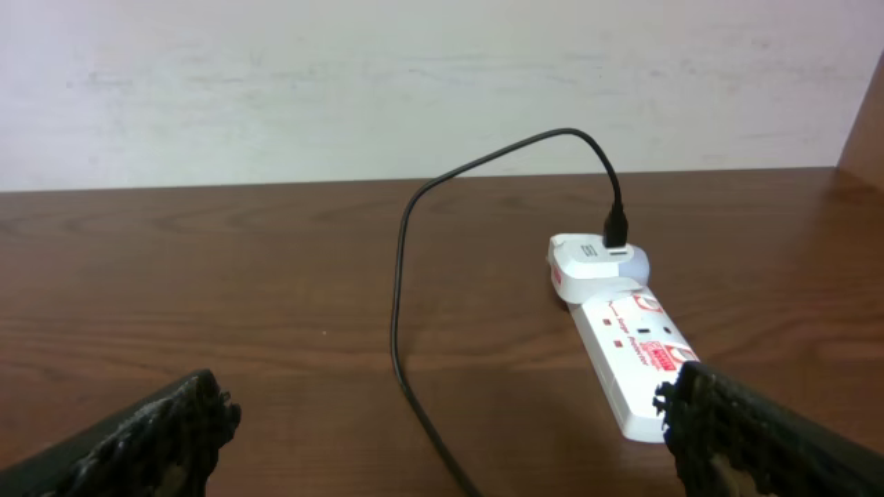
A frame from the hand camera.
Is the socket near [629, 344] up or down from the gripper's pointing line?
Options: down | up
down
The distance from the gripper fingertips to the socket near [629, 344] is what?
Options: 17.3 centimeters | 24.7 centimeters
24.7 centimeters
